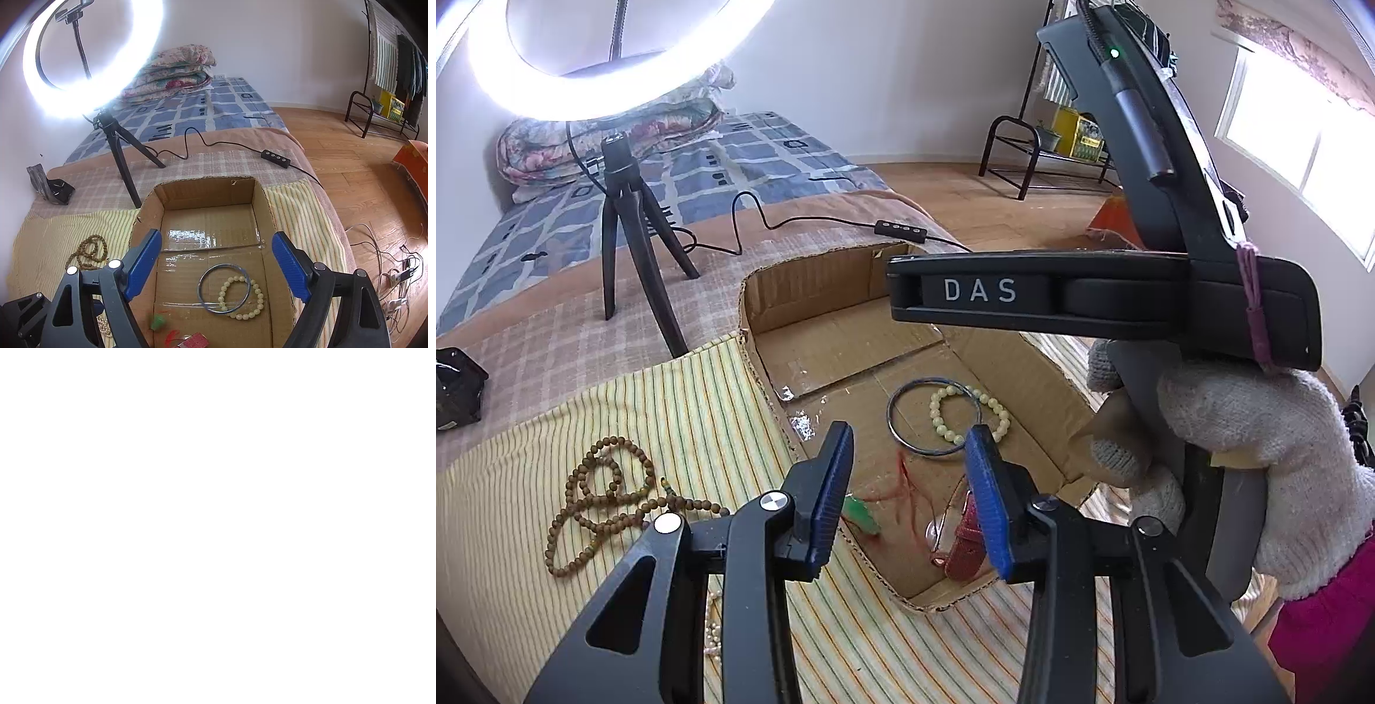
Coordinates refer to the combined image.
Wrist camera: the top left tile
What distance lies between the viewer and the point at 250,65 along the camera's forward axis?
1.147 m

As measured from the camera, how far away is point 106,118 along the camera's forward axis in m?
0.225

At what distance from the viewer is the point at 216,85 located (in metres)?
1.007

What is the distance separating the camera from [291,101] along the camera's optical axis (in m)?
1.377

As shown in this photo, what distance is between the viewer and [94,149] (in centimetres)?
54.8

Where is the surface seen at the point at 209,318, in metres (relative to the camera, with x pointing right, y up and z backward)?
(-0.008, -0.167, -0.158)

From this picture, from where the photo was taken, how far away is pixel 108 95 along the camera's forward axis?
184 millimetres

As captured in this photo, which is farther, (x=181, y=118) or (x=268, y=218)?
(x=181, y=118)

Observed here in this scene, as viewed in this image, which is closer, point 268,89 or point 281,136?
point 281,136

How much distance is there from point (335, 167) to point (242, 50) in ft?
3.898

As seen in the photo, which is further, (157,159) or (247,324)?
(157,159)

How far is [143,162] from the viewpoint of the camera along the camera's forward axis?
406mm

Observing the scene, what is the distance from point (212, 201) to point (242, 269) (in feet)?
0.391

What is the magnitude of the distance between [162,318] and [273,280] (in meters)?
0.153

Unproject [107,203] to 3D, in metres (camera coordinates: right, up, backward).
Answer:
(-0.250, -0.039, -0.319)

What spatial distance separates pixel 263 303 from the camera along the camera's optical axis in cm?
16.3

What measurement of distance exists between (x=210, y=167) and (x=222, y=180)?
0.125 metres
